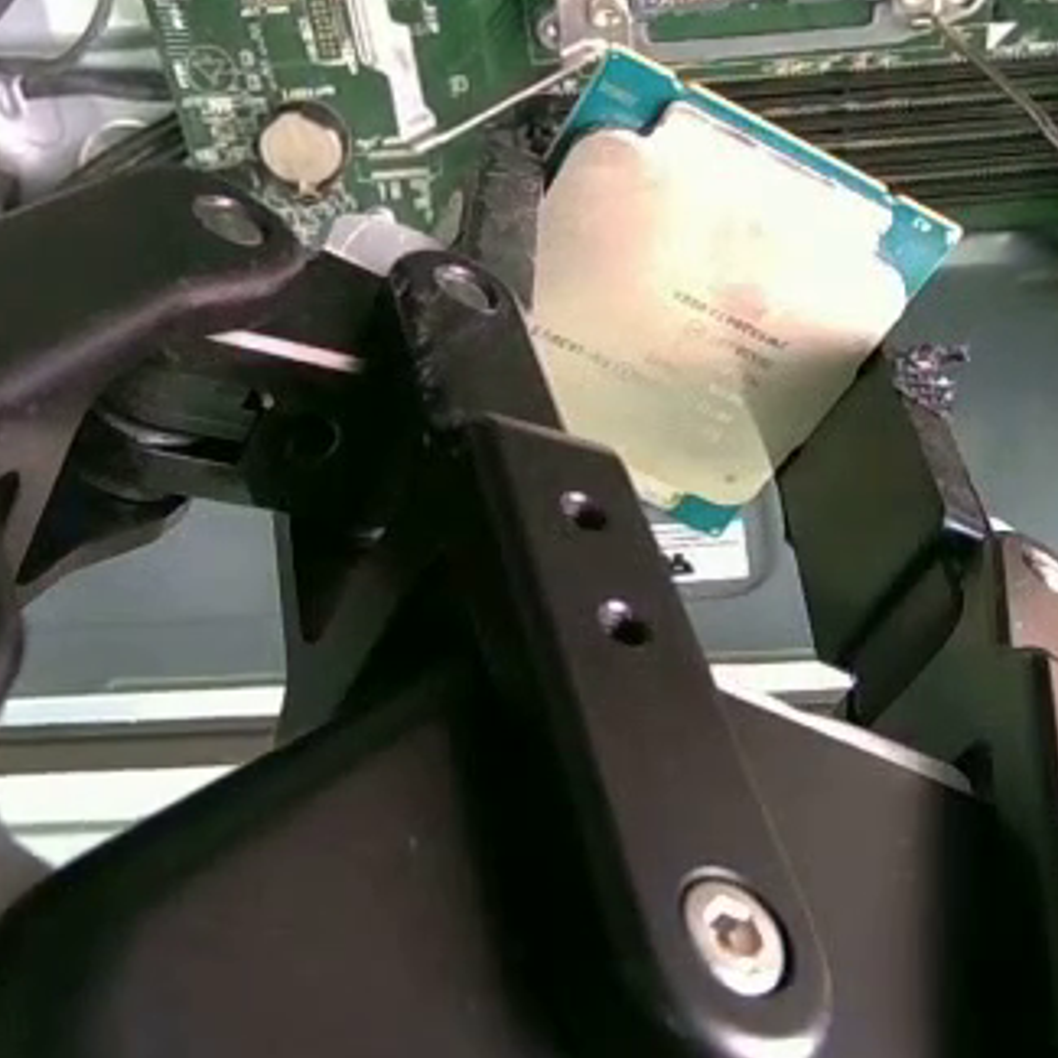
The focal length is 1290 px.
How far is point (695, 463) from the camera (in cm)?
15.8
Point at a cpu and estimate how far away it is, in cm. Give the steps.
Pixel: (721, 304)
Opposite edges: (539, 216), (843, 387)
Apparent size = sqrt((843 - 539)^2 + (387 - 216)^2) = 349 px
Physical size: about 4.1 cm
Distance from the camera = focal length * physical size / apparent size = 1290 * 4.1 / 349 = 15.2 cm
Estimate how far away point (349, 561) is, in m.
0.11
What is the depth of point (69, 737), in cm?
22.6
